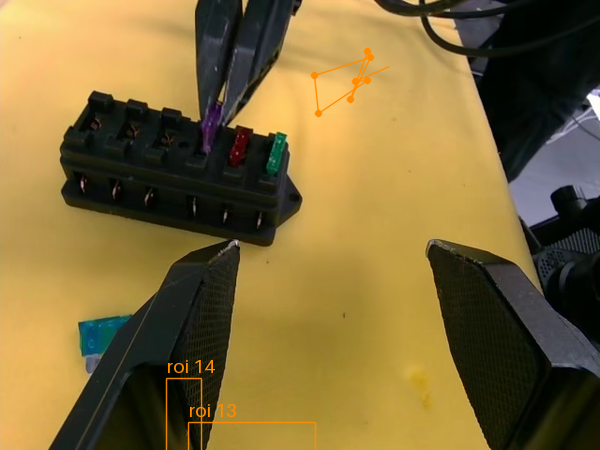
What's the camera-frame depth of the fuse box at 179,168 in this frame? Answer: roughly 15.3 cm
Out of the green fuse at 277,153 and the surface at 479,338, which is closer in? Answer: the surface at 479,338
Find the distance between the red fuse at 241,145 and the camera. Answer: roughly 15.7 cm
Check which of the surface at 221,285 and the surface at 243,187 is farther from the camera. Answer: the surface at 243,187
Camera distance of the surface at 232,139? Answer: roughly 16.1 cm
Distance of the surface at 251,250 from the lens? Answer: roughly 18.6 cm
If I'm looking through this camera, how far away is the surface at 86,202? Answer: roughly 16.5 cm
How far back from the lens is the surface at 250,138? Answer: roughly 16.2 cm
